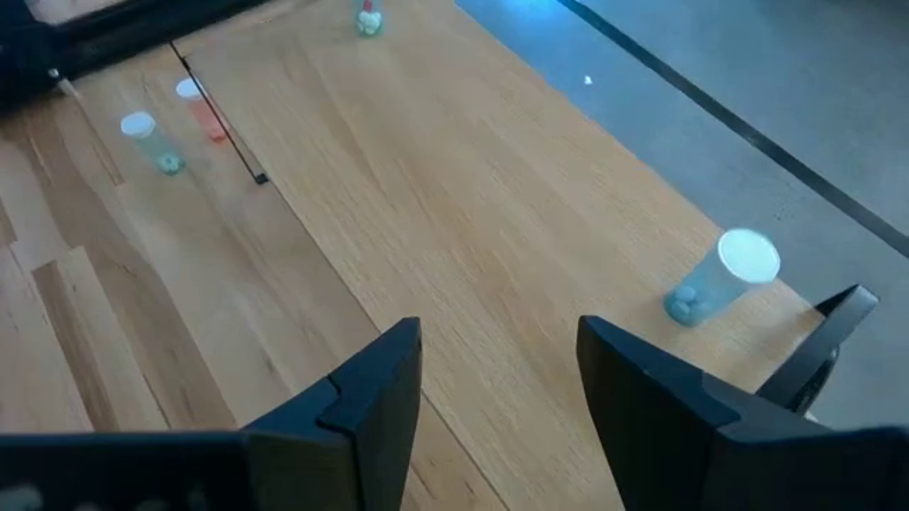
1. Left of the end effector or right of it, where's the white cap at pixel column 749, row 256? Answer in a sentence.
In this image, the white cap at pixel column 749, row 256 sits on the gripper's right.
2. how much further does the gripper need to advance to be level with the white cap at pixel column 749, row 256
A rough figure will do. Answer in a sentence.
The white cap at pixel column 749, row 256 lies ahead of the gripper tips, along the gripper axis, by 9 cm.
